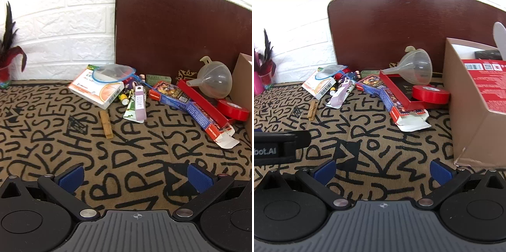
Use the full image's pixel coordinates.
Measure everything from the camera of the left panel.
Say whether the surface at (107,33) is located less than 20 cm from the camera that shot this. no
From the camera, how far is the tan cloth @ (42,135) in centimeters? Roughly 27.5 cm from the viewpoint.
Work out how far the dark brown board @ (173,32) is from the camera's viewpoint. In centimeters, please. Approximately 31.5 cm.
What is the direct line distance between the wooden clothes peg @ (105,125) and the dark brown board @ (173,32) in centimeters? I get 25.4 cm.
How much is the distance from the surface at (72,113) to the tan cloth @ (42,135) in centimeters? About 7.7 cm.
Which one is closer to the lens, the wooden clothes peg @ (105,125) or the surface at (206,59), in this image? The wooden clothes peg @ (105,125) is nearer.
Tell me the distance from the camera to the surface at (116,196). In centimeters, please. Somewhere near 20.7 cm.
